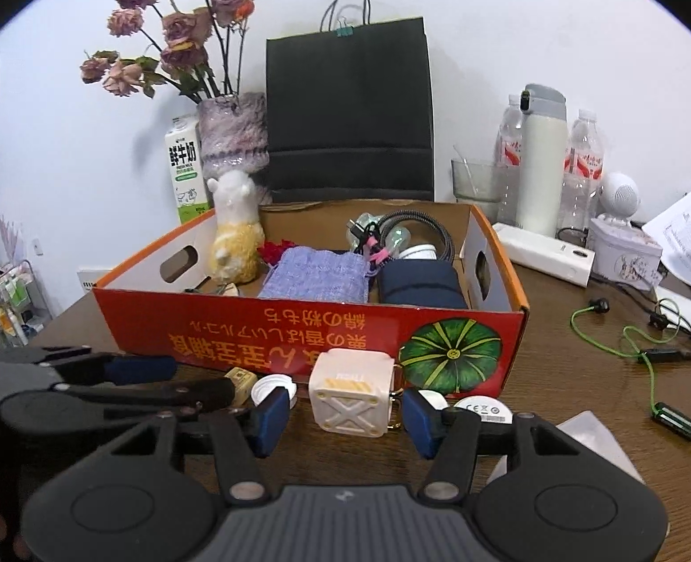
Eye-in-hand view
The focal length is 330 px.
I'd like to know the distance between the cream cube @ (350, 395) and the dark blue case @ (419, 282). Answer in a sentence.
A straight line from the cream cube @ (350, 395) to the dark blue case @ (419, 282) would be 11.9cm long.

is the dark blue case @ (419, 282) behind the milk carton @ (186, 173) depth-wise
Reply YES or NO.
NO.

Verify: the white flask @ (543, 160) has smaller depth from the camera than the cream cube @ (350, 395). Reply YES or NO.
NO.

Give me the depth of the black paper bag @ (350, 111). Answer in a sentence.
The black paper bag @ (350, 111) is at a depth of 43.5cm.

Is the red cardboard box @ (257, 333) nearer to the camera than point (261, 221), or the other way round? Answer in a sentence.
Between point (261, 221) and the red cardboard box @ (257, 333), the one closer to the camera is the red cardboard box @ (257, 333).

